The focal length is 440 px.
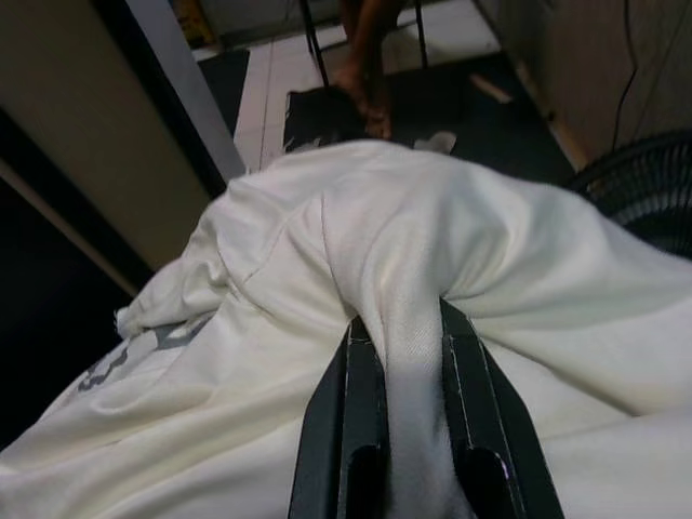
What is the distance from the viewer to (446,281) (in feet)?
0.339

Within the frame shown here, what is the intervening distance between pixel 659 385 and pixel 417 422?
63mm

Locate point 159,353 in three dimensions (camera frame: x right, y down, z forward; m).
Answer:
(-0.079, 0.040, 0.182)

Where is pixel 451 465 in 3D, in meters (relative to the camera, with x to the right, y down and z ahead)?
(0.017, 0.034, 0.071)

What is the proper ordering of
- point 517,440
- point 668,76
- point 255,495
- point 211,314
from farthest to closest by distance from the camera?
point 668,76, point 211,314, point 255,495, point 517,440

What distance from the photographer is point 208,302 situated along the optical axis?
191mm

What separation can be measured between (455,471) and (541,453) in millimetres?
14

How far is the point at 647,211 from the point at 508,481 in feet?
1.587

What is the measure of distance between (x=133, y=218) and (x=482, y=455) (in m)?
0.896

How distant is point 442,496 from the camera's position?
6.9cm

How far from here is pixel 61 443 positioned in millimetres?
138

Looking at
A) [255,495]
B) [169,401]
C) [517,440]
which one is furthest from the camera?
[169,401]

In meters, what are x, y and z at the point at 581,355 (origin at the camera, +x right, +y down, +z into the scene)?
(0.057, 0.024, 0.108)

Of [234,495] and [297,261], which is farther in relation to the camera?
[297,261]

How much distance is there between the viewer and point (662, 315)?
4.48 inches

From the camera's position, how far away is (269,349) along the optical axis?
0.418 ft

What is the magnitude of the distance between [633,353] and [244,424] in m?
0.097

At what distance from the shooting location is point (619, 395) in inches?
3.94

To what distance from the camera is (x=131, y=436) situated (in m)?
0.122

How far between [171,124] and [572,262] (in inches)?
36.50

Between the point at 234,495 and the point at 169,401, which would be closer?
the point at 234,495

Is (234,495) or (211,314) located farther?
(211,314)

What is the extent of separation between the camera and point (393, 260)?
0.322ft
